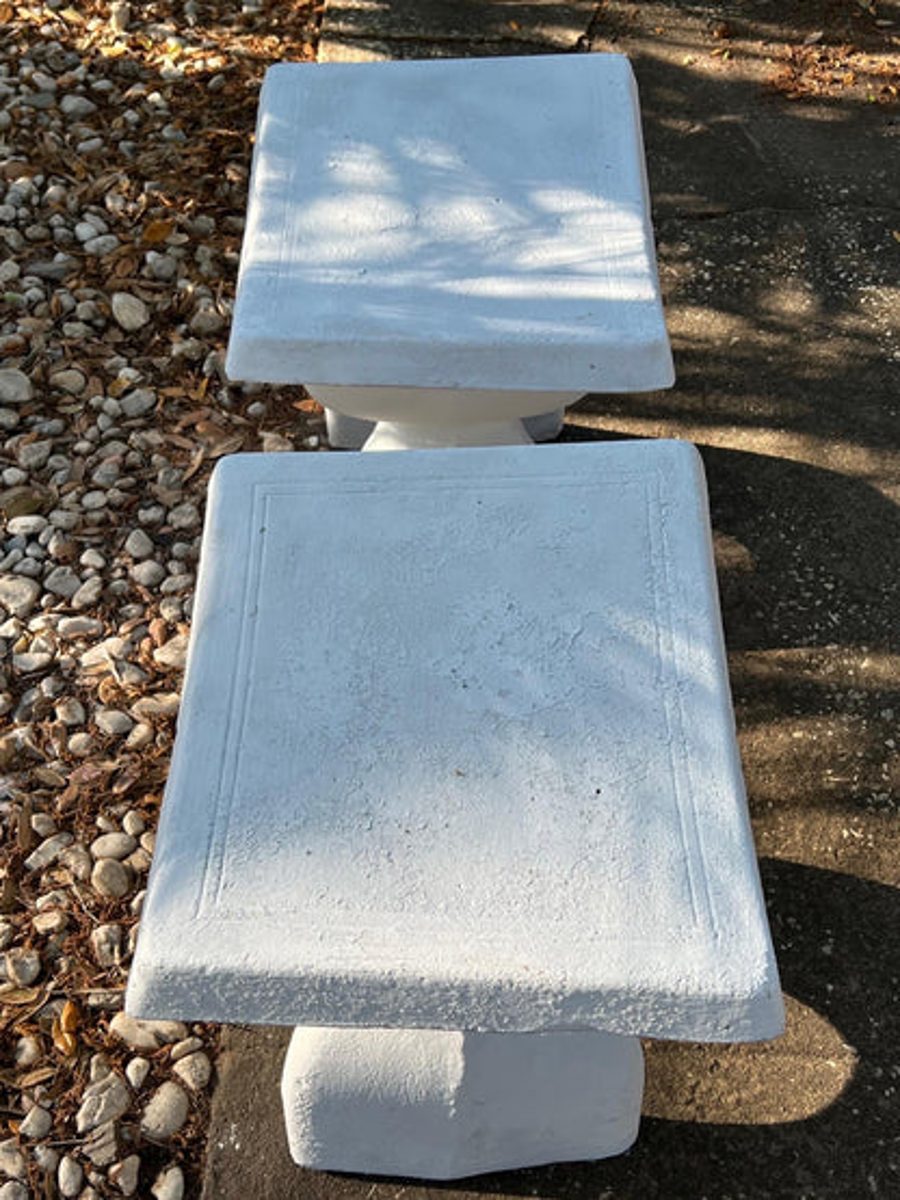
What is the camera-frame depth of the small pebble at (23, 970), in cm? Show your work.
Edge pixels: (0, 968), (41, 968)
Physical size parallel to the image plane: about 6.8 cm
Size in pixels = 41 - 0 = 41 px
Focal length: about 1350 px
Depth = focal length * physical size / size in pixels = 1350 * 6.8 / 41 = 223.9 cm
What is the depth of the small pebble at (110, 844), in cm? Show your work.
Edge pixels: (91, 844), (136, 846)
Physical size parallel to the image plane: about 7.8 cm
Size in pixels = sqrt((136 - 91)^2 + (846 - 844)^2) = 45 px
Depth = focal length * physical size / size in pixels = 1350 * 7.8 / 45 = 234.0 cm
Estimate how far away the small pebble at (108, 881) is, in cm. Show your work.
Edge pixels: (110, 858), (110, 899)
Physical size parallel to the image plane: about 7.1 cm
Size in pixels = 899 - 858 = 41 px
Depth = focal length * physical size / size in pixels = 1350 * 7.1 / 41 = 233.8 cm
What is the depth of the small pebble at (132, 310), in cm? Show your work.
Edge pixels: (128, 293), (128, 333)
Physical size parallel to the image plane: about 9.7 cm
Size in pixels = 333 - 293 = 40 px
Depth = focal length * physical size / size in pixels = 1350 * 9.7 / 40 = 327.4 cm
